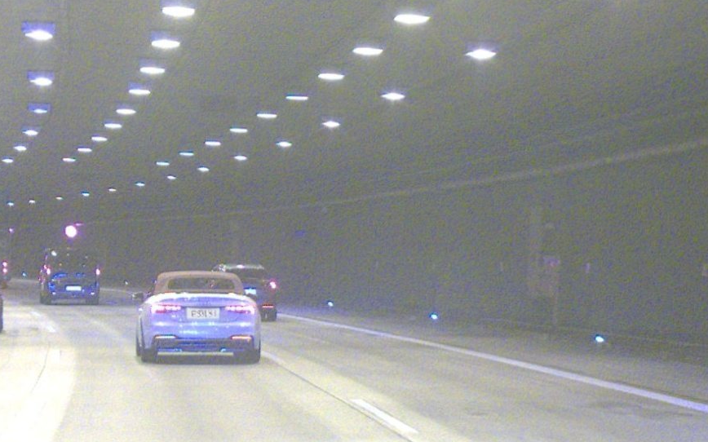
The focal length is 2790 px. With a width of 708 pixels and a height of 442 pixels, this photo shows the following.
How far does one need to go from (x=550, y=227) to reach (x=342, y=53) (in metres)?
19.2

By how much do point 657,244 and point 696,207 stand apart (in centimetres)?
329

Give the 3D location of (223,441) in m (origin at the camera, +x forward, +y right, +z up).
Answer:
(23.64, -1.10, -1.86)

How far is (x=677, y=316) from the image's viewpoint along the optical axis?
51319mm

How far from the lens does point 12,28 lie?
4415 cm

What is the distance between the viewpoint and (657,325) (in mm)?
53143

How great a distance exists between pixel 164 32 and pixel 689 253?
38.9ft

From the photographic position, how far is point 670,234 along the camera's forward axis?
52349 mm

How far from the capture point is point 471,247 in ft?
249

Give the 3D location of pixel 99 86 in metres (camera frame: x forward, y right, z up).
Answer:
(58.90, -5.36, 2.83)

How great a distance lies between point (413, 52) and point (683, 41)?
5.71 meters

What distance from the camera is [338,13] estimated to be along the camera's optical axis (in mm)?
39168

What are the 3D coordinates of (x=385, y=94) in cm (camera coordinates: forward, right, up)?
(5774, 65, 260)

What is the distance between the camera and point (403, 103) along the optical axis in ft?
200

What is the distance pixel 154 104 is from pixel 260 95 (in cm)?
381

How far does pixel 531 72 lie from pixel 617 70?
228 cm

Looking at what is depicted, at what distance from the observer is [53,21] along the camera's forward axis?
1664 inches

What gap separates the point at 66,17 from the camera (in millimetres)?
42017
